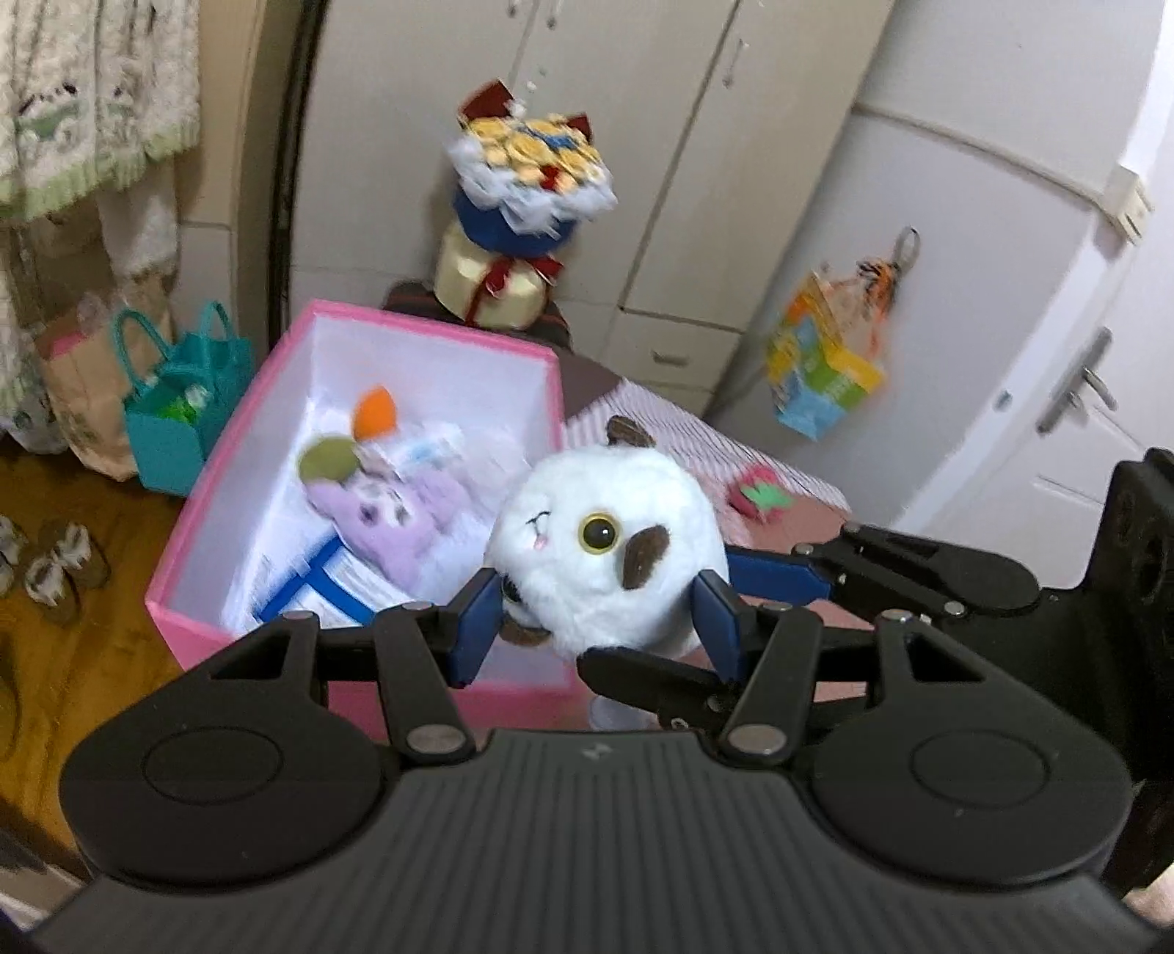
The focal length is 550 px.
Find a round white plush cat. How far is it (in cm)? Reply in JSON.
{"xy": [601, 544], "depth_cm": 14.3}
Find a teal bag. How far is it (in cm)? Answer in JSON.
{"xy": [173, 435], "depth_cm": 71.6}
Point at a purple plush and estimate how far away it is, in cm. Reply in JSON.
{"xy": [385, 518], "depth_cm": 34.2}
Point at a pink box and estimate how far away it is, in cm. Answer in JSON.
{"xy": [462, 376], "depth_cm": 43.2}
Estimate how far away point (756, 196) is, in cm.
103.9
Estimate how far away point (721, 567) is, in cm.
15.4
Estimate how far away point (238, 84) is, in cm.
69.3
